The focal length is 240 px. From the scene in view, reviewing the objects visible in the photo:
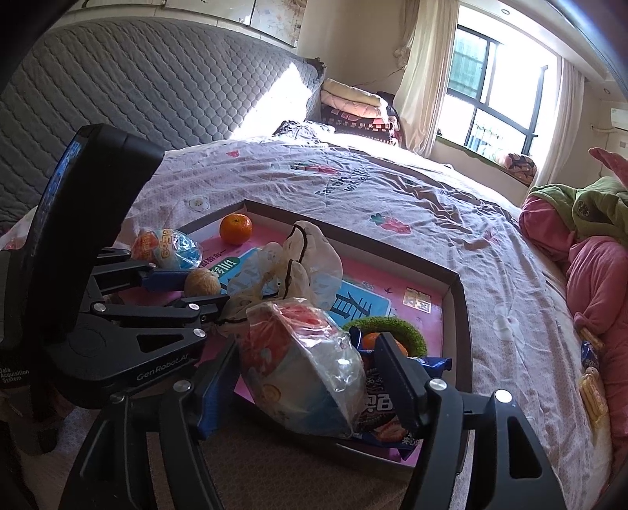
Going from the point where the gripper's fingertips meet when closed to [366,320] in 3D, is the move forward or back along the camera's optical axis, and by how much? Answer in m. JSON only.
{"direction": "forward", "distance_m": 0.053}

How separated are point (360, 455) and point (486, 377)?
0.16 meters

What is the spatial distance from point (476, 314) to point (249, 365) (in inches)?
10.71

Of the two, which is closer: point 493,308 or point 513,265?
point 493,308

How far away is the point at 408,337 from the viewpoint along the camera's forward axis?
172mm

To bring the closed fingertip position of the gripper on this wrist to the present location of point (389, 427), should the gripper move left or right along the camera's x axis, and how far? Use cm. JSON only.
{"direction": "right", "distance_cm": 4.1}

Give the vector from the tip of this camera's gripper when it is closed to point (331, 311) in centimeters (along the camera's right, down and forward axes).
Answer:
(1.7, -0.3, 8.7)

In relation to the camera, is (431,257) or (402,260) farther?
(431,257)

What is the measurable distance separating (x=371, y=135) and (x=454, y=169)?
1259mm

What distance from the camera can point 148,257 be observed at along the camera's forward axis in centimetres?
16.5

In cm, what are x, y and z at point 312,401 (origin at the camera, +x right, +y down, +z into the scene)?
(0.0, 5.0, 8.6)

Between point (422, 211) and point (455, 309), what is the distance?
12.87 inches

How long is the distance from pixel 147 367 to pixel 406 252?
0.885 ft

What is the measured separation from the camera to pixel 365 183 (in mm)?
539

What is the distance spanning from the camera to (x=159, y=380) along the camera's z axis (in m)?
0.09

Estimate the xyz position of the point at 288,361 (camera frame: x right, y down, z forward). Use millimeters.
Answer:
(-9, 34, 91)

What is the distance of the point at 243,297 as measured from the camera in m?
0.17

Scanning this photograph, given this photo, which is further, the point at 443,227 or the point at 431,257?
the point at 443,227

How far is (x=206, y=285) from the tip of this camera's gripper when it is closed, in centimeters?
9.5

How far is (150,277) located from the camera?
14.6 centimetres

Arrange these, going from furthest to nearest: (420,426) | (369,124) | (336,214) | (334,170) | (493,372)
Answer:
1. (369,124)
2. (334,170)
3. (336,214)
4. (493,372)
5. (420,426)

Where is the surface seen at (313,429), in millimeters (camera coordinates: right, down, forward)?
(1, 67, 89)

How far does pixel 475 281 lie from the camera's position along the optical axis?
0.995ft

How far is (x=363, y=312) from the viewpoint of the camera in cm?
22.0

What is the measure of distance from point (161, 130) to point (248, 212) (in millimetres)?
625

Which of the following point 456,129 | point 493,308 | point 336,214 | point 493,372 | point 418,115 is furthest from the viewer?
point 456,129

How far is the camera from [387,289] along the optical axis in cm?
25.3
